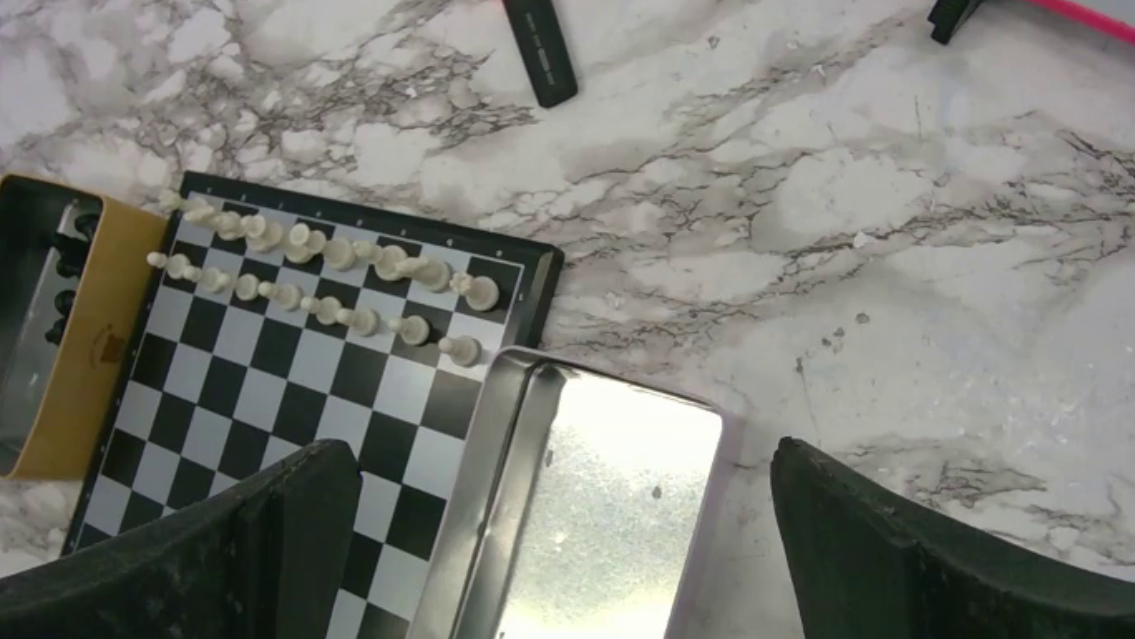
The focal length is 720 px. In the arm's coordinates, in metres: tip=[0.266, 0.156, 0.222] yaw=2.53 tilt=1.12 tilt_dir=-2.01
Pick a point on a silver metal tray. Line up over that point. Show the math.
Silver metal tray: at (593, 543)
Where the gripper would land: (719, 491)
Gap right in the picture ~ -0.069 m
Gap up in the picture ~ -0.022 m
Picture right, in the arm's axes = (cos(yaw), sin(yaw)) = (cos(2.53), sin(2.53)) = (-0.819, 0.574)
Picture up, in the arm's axes = (-sin(yaw), cos(yaw)) = (-0.574, -0.819)
Move = gap right * picture right + gap up * picture up = -0.069 * (-0.819, 0.574) + (-0.022) * (-0.574, -0.819) = (0.069, -0.022) m
Goal = tip + move = (0.266, 0.156) + (0.069, -0.022) = (0.335, 0.134) m
Length of the move = sqrt(0.069**2 + (-0.022)**2) = 0.072 m
Lined up to begin with (within 0.02 m)? 0.072 >= 0.02, so no
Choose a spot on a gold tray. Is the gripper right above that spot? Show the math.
Gold tray: at (70, 385)
Where the gripper would land: (719, 491)
Gap right in the picture ~ -0.399 m
Gap up in the picture ~ 0.073 m
Picture right, in the arm's axes = (cos(yaw), sin(yaw)) = (cos(2.53), sin(2.53)) = (-0.819, 0.574)
Picture up, in the arm's axes = (-sin(yaw), cos(yaw)) = (-0.574, -0.819)
Move = gap right * picture right + gap up * picture up = -0.399 * (-0.819, 0.574) + 0.073 * (-0.574, -0.819) = (0.285, -0.289) m
Goal = tip + move = (0.266, 0.156) + (0.285, -0.289) = (0.551, -0.133) m
Length of the move = sqrt(0.285**2 + (-0.289)**2) = 0.406 m
Lined up (within 0.02 m)? 0.406 >= 0.02, so no
